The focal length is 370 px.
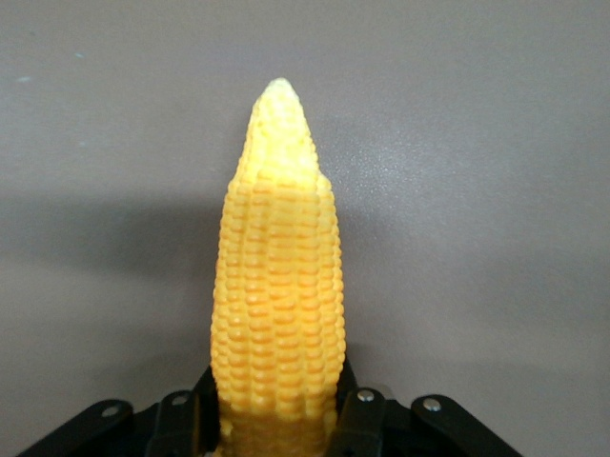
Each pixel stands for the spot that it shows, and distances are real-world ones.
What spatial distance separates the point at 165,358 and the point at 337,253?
88mm

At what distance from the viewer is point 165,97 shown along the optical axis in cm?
14.8

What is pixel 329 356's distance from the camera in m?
0.125

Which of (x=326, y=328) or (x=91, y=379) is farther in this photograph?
(x=91, y=379)

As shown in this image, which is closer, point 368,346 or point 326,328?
point 326,328

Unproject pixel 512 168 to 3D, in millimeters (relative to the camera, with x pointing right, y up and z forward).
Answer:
(86, 26, 154)

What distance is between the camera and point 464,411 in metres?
0.106

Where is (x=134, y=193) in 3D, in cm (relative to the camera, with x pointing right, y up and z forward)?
(-7.1, 1.5, 15.0)

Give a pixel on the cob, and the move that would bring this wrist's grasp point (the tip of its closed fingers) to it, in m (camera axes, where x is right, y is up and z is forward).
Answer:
[279, 276], offset (0.002, 0.044, -0.042)

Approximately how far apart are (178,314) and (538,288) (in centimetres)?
15.4

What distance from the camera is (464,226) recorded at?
155 millimetres

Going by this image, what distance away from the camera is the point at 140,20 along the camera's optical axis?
146 millimetres

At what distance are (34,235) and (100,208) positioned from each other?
1.17 inches

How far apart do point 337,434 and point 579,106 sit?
0.160m

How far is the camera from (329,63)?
0.149m

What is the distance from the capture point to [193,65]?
147mm

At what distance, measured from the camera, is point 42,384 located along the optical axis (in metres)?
0.155
